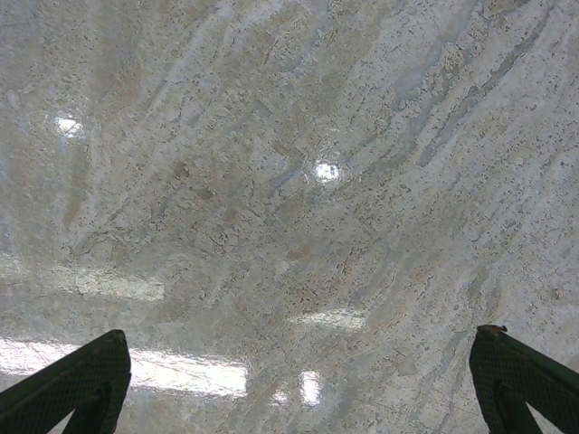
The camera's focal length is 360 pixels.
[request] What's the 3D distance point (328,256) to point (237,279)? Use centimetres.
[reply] 4.1 centimetres
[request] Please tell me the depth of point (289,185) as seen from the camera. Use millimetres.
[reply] 152 millimetres
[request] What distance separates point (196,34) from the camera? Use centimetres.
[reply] 14.3 centimetres
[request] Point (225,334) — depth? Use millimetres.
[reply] 154 millimetres
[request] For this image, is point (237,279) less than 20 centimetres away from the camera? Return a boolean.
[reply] true
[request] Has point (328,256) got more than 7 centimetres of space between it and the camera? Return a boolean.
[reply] true
